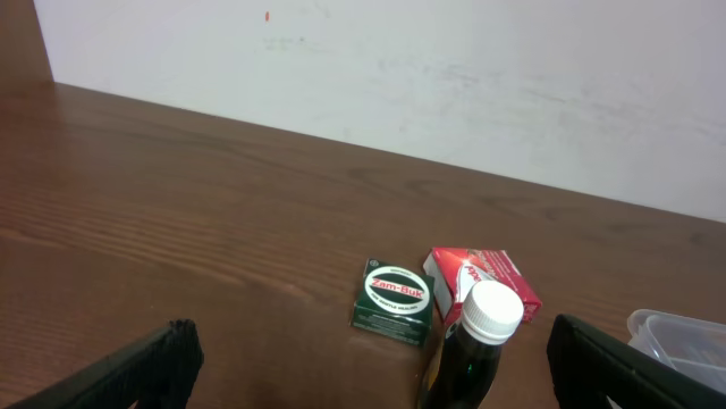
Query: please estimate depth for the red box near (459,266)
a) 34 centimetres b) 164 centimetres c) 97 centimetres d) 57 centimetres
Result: a
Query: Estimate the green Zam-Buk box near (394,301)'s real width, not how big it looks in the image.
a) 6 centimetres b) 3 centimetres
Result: a
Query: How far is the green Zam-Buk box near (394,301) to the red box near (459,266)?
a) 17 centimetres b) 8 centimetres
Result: b
